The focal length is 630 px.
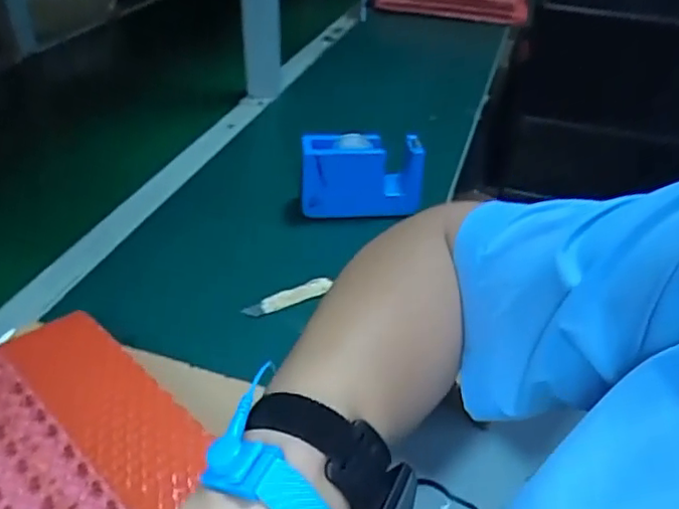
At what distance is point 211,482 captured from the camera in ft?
0.89

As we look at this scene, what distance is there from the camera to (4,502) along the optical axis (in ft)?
1.18

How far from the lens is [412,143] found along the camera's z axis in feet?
2.23

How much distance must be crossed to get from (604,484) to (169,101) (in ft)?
2.92

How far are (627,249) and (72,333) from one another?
1.302 ft

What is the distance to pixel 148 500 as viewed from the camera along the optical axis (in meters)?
0.36

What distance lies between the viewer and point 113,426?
0.40m

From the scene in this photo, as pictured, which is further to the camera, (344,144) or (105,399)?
(344,144)

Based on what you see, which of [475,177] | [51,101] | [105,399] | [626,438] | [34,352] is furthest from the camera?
[475,177]

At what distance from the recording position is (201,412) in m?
0.50

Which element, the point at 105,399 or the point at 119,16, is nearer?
the point at 105,399

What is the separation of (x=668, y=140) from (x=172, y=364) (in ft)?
5.38

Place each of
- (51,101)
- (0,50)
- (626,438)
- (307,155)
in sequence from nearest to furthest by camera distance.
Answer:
(626,438) < (307,155) < (51,101) < (0,50)

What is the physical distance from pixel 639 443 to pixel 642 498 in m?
0.02

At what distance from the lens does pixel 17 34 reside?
104.4 centimetres

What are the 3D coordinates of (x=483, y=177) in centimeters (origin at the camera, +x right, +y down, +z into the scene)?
(41.2, -22.0, 179.6)

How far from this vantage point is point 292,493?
0.27m

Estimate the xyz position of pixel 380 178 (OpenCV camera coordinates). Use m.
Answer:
(0.045, -0.082, 0.682)

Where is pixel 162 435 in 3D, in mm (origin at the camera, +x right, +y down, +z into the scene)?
(-111, 113, 397)

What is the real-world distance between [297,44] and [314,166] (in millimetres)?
1170

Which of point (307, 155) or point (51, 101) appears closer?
point (307, 155)

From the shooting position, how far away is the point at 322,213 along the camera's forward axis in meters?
0.68

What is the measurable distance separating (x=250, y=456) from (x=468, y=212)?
19.5cm
